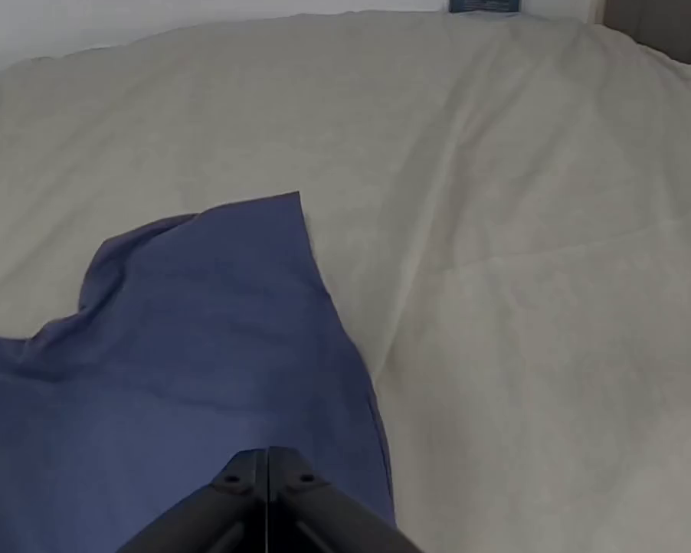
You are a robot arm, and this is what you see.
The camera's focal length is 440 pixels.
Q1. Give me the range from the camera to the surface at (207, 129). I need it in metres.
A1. About 0.436 metres.

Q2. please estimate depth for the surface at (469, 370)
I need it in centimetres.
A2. 25.4 centimetres, roughly.

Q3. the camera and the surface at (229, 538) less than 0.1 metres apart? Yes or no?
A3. Yes

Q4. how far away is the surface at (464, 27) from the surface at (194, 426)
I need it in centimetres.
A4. It's about 75.8 centimetres.

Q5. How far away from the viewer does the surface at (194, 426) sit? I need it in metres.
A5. It's 0.220 metres away.

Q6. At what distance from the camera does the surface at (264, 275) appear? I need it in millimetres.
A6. That's 285 millimetres.

